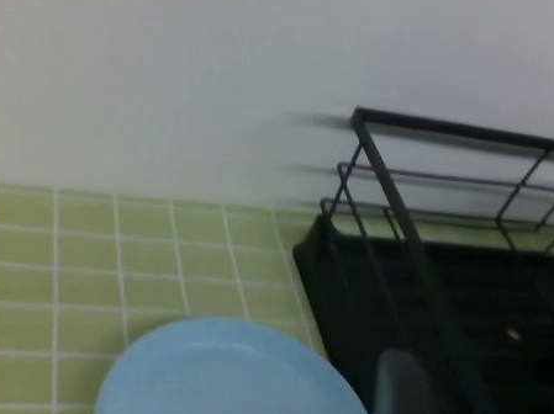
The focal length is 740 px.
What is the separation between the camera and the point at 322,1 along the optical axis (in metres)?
0.497

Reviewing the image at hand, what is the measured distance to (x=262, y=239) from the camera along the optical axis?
63.5 cm

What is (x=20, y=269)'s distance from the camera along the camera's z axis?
52.5 centimetres

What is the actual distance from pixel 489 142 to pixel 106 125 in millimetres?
311

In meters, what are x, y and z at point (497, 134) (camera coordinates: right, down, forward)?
(0.180, -0.059, 0.623)

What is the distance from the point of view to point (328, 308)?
1.888 ft

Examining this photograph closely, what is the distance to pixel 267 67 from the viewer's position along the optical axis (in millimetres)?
528

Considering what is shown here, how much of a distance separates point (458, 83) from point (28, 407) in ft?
1.257

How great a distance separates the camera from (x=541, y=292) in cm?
69.5

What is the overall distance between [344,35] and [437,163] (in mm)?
176

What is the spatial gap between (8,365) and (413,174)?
1.186 feet

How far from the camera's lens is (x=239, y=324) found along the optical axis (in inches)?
20.92

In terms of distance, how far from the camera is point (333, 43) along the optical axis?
0.524 meters

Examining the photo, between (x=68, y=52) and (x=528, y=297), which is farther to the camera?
(x=528, y=297)

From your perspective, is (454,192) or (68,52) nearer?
(68,52)

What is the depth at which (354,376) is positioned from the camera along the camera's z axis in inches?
20.98

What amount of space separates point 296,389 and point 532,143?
0.966 ft

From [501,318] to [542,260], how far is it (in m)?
0.105

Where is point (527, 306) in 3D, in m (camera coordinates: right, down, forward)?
(0.221, 0.088, 0.675)

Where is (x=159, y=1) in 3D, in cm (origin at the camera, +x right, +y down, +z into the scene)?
(-7.5, -13.1, 47.5)
